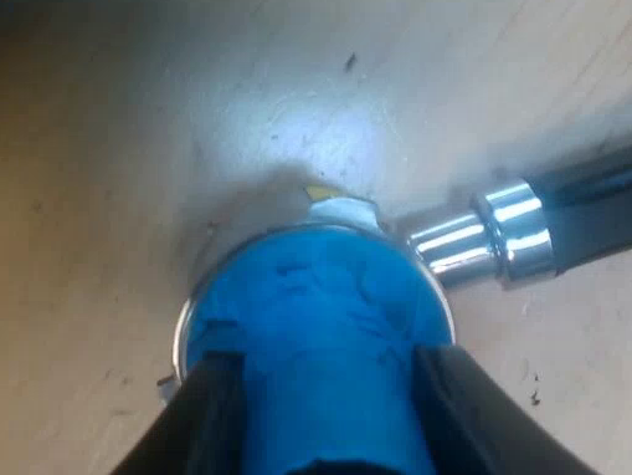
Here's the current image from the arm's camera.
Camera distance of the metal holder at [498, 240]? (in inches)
7.2 in
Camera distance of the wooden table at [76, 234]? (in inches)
7.3 in
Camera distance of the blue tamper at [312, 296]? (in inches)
5.1 in
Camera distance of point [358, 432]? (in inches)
3.6 in
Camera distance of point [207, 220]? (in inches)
7.5 in
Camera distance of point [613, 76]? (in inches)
7.9 in
